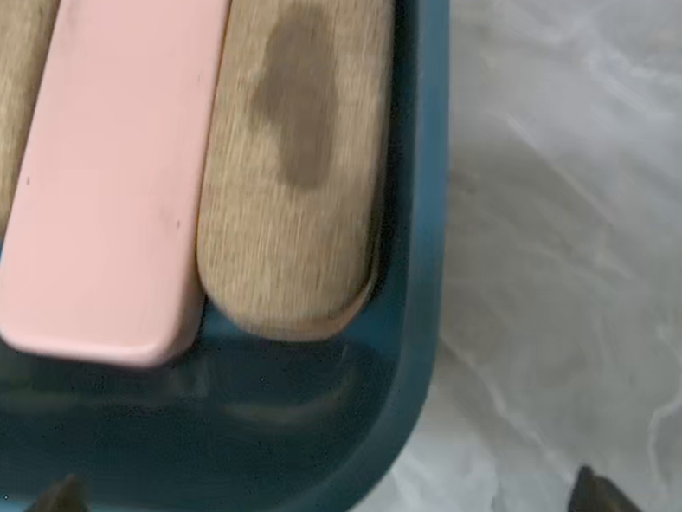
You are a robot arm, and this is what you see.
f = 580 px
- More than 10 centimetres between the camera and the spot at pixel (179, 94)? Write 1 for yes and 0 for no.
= 1
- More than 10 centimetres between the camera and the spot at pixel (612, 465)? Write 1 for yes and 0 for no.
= 1
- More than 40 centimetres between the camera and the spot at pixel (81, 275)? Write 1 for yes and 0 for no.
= 0
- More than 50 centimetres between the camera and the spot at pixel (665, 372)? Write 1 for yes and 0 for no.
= 0
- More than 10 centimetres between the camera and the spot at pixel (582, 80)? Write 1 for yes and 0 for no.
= 1
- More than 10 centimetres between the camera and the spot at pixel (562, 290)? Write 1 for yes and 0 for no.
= 1
